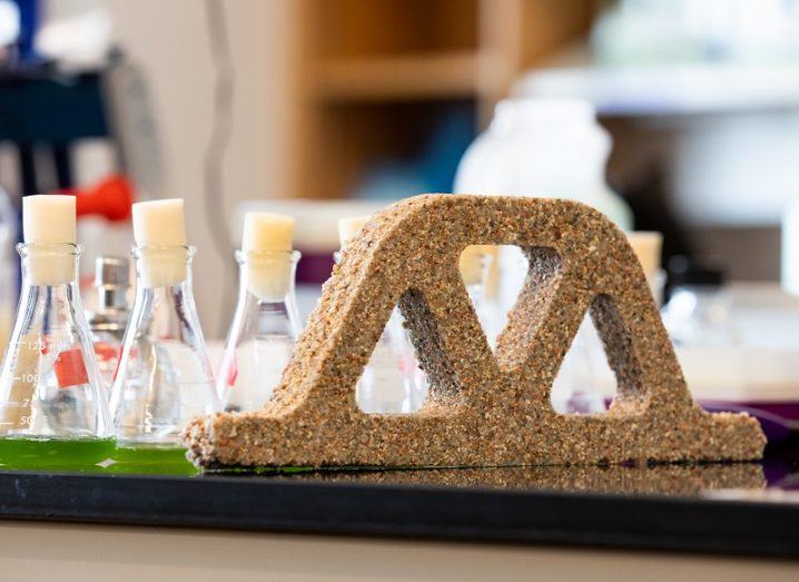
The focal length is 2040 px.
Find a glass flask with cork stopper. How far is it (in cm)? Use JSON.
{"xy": [160, 344], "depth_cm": 107.0}
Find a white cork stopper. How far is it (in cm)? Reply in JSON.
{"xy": [49, 232], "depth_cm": 102.9}
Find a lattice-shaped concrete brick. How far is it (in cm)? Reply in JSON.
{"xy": [465, 359], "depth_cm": 101.5}
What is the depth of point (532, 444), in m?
1.030
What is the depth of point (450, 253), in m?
1.013
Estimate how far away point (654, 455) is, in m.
1.060
